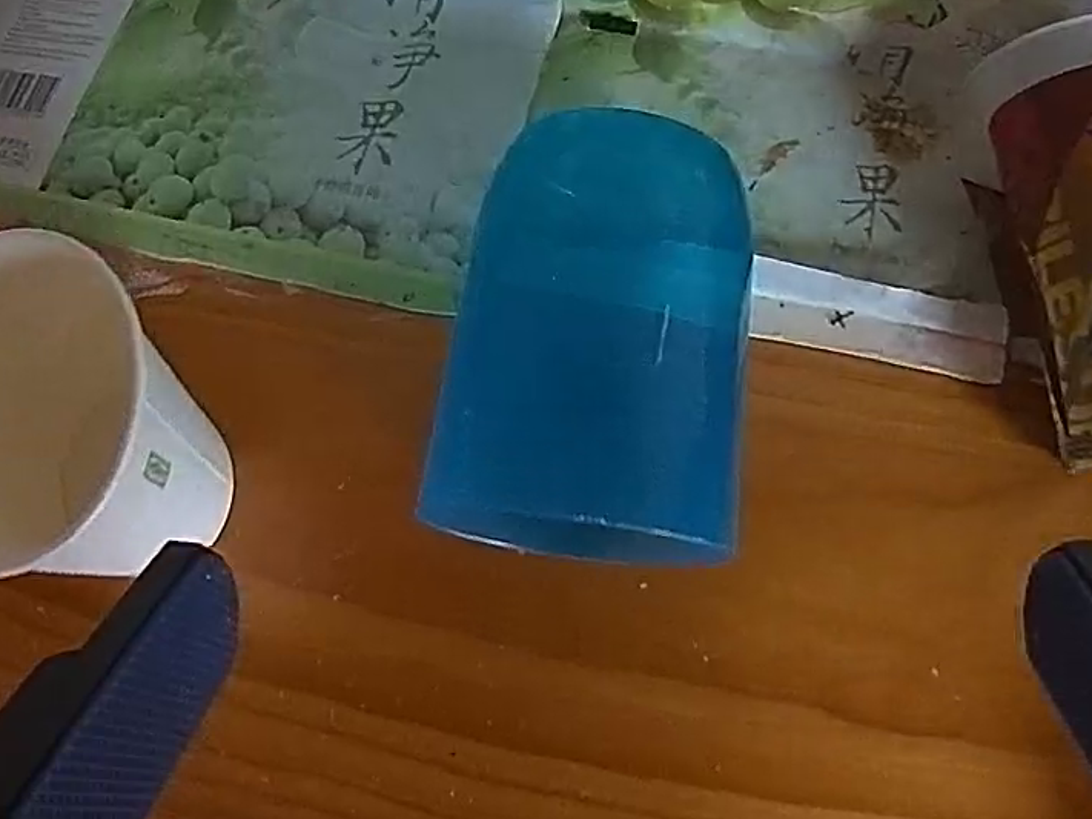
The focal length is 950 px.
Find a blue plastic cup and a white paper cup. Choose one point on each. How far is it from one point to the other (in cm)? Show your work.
Blue plastic cup: pixel (590, 387), depth ≈ 19.6 cm
White paper cup: pixel (26, 435), depth ≈ 17.2 cm
Difference across the image ≈ 12.2 cm
Depth difference = 19.6 - 17.2 = 2.4 cm
Total distance = sqrt(difference across the image^2 + depth difference^2) = sqrt(12.2^2 + 2.4^2) = 12.4 cm
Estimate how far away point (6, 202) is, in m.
0.266
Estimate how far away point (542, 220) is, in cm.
21.6
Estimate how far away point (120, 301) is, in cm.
16.7
